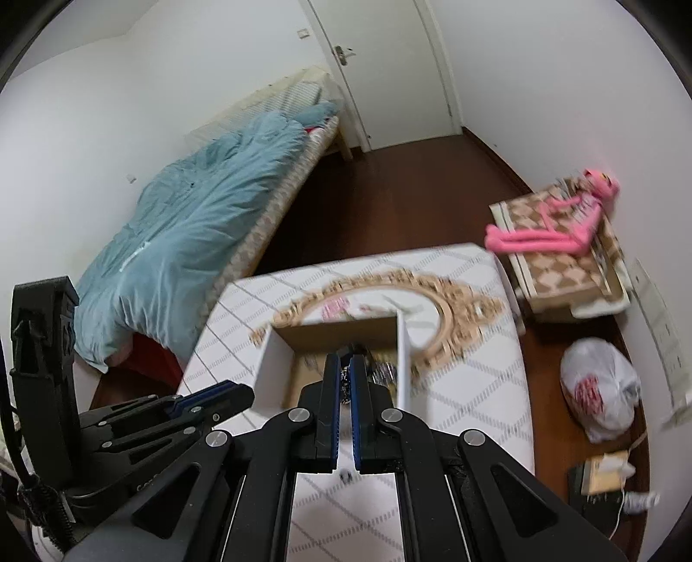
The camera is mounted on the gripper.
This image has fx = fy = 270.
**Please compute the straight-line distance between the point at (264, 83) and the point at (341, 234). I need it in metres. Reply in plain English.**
Estimated: 1.66 m.

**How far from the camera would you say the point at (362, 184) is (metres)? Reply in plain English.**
1.73 m.

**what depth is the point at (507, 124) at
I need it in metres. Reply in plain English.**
Roughly 1.00 m from the viewpoint.

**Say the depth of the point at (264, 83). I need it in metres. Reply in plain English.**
Close to 1.69 m.

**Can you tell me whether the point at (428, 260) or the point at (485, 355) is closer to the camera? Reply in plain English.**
The point at (485, 355), it seems.

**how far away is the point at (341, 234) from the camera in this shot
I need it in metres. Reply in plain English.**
Approximately 1.39 m.

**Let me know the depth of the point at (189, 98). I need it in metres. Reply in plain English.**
1.72 m or so.

